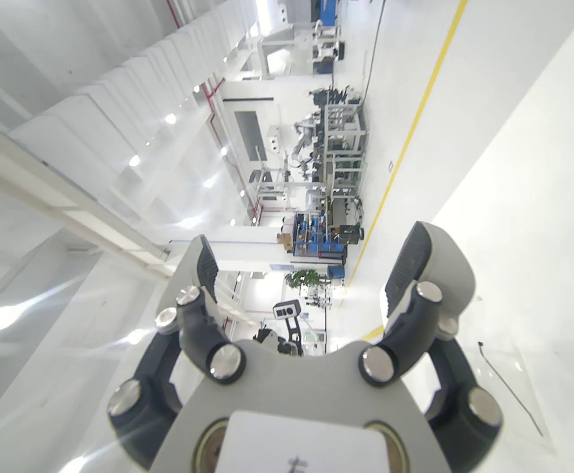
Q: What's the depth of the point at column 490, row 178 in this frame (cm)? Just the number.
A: 29.8
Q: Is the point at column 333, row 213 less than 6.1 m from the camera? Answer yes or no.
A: yes
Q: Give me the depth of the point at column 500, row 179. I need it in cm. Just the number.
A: 28.2
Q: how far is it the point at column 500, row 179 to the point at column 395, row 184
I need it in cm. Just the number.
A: 231.5
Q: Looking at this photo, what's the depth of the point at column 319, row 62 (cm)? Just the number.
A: 596.8
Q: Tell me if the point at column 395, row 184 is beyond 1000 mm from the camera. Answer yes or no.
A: yes
